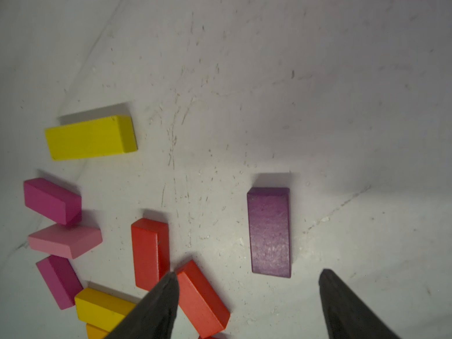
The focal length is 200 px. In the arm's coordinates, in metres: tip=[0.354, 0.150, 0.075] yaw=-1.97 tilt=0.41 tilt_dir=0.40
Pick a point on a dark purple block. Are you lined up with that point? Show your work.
Dark purple block: at (269, 232)
Spot straight below the gripper: (267, 236)
Offset right in the image ≈ 0.001 m
Offset up in the image ≈ 0.003 m
Image right, in the arm's axes = (cos(yaw), sin(yaw)) = (cos(-1.97), sin(-1.97)) = (-0.389, -0.921)
Image up, in the arm's axes = (-sin(yaw), cos(yaw)) = (0.921, -0.389)
Move = offset right * image right + offset up * image up = 0.001 * (-0.389, -0.921) + 0.003 * (0.921, -0.389) = (0.002, -0.002) m
New position = tip + move = (0.354, 0.150) + (0.002, -0.002) = (0.356, 0.148) m
Length of the move = sqrt(0.002^2 + (-0.002)^2) = 0.003 m
Lined up (within 0.02 m)? 0.003 < 0.02, so yes
